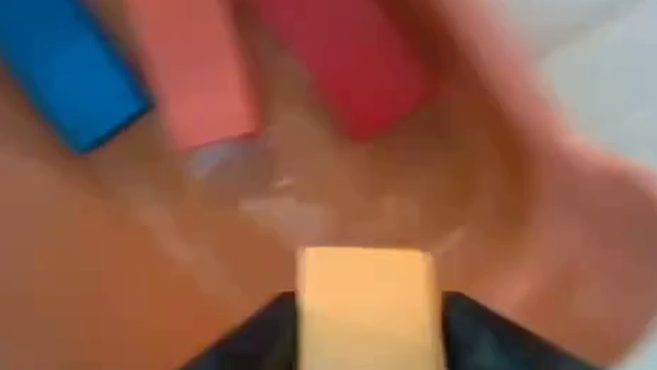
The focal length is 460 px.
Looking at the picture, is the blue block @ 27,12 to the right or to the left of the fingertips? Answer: left
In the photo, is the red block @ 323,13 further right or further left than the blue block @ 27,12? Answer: right
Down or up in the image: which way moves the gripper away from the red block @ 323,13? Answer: down
